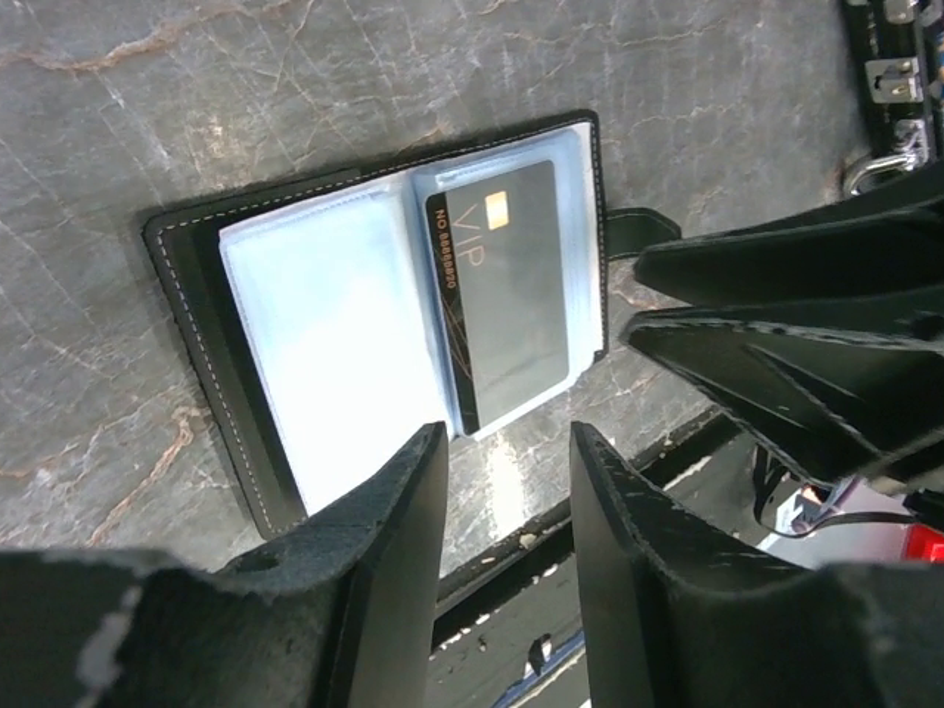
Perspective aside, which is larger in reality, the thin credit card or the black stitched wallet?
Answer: the black stitched wallet
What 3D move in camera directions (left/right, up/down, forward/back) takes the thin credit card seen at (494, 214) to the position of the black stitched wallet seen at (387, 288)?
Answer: left by 3 cm, then down by 2 cm, then back by 1 cm
